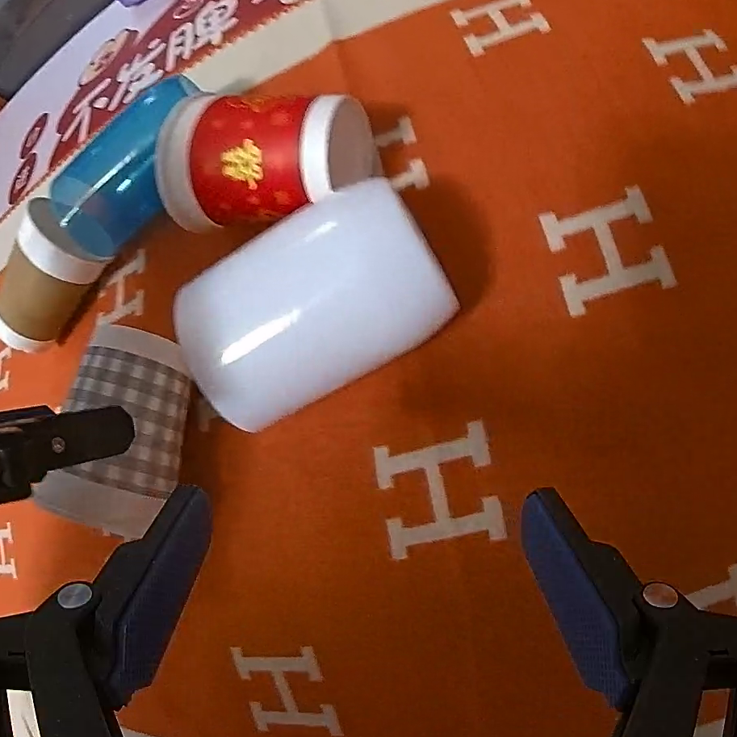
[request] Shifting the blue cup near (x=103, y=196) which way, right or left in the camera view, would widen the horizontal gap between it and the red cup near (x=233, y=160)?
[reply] left
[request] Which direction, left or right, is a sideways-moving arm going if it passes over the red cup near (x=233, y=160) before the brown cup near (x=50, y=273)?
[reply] left
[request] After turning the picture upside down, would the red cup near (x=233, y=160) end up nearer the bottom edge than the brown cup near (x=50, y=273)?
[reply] yes
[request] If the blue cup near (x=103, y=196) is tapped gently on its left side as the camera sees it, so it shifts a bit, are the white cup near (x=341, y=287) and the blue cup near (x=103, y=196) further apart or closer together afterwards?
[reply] closer together
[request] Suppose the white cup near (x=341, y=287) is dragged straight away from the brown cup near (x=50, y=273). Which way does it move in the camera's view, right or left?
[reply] right
